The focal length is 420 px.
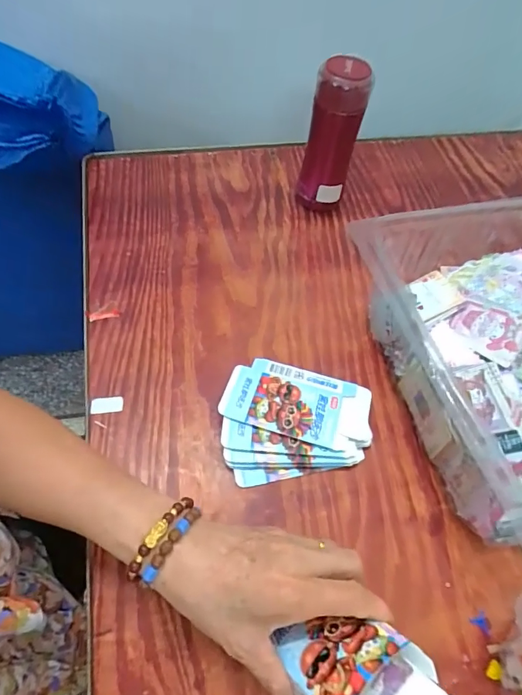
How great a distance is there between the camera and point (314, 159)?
0.555m

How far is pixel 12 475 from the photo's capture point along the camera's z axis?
0.295m

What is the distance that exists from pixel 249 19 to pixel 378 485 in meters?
0.574

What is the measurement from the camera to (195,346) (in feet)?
1.606

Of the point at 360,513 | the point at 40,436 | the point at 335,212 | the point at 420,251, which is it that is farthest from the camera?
the point at 335,212

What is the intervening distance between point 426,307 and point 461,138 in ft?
1.546

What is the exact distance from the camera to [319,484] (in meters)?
0.408

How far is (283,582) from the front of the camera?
0.258 meters

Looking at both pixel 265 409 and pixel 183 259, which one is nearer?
pixel 265 409

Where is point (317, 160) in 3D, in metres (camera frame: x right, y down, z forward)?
(0.075, -0.248, 0.552)

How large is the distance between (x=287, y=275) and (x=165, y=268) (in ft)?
0.532

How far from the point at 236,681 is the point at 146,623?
0.083 m

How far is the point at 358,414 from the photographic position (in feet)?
1.430

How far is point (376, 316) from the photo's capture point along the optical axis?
0.485 m

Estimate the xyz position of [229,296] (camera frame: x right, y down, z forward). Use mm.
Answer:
(-40, -65, 525)

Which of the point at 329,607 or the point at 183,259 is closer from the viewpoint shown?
the point at 329,607

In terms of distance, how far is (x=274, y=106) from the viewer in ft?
2.850

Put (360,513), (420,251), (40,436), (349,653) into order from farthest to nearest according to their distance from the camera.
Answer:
(420,251) > (360,513) > (40,436) > (349,653)

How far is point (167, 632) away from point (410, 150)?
0.755 m

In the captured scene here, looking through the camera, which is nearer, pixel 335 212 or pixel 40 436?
pixel 40 436

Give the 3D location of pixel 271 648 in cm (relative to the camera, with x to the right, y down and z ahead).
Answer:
(0.6, 19.0, 26.3)

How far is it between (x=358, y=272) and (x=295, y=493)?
319 mm

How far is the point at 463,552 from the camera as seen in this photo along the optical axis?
1.262ft
